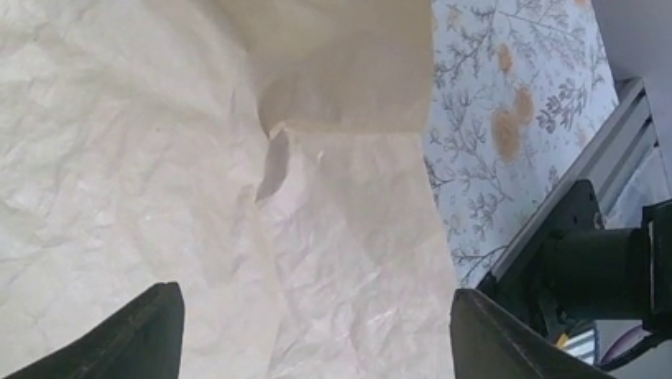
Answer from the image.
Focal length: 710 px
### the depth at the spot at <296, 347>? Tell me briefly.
The camera sees the spot at <296, 347> at a depth of 31.1 cm.

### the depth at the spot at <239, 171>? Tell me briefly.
The camera sees the spot at <239, 171> at a depth of 30.2 cm.

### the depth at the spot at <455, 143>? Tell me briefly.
The camera sees the spot at <455, 143> at a depth of 44.2 cm.

